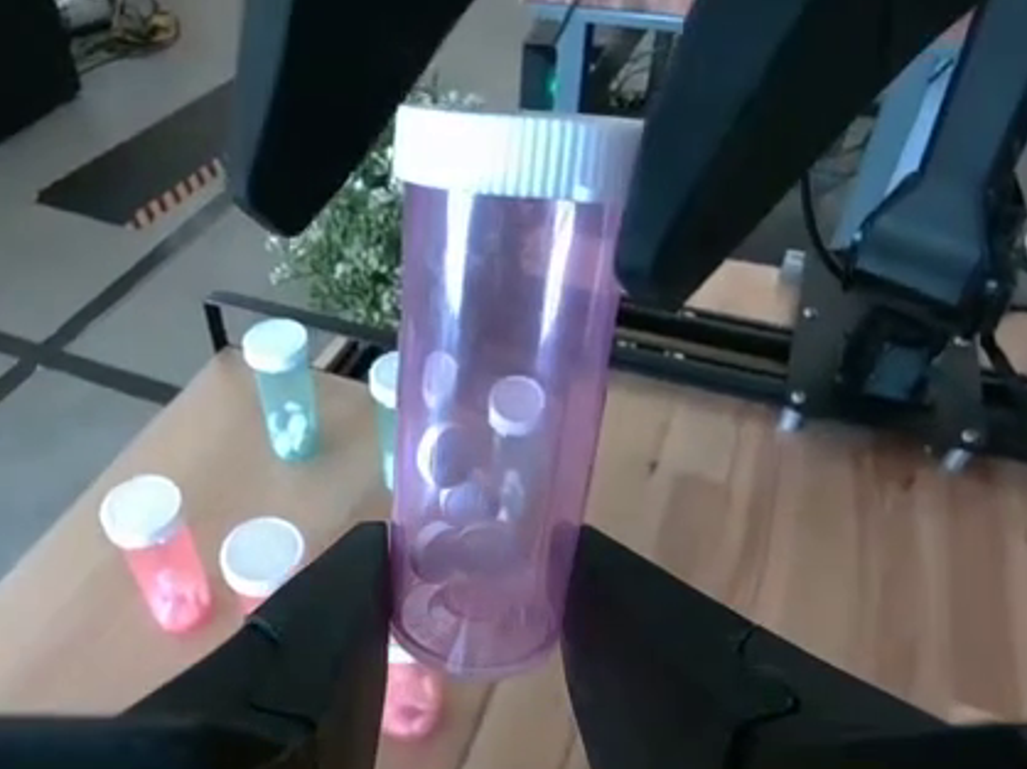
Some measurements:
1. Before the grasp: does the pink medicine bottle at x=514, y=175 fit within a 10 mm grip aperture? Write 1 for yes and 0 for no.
0
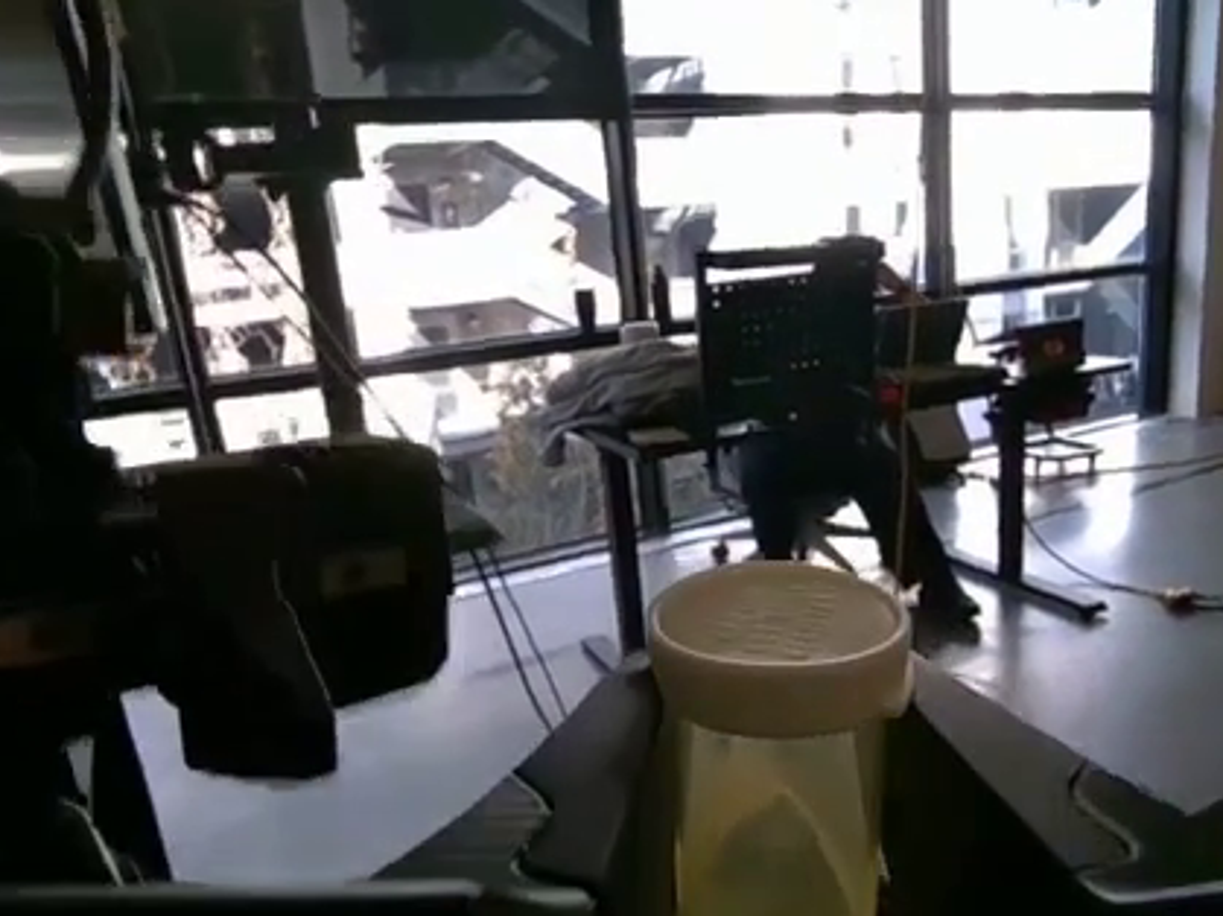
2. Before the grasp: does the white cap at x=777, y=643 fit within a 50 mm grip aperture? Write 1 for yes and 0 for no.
1
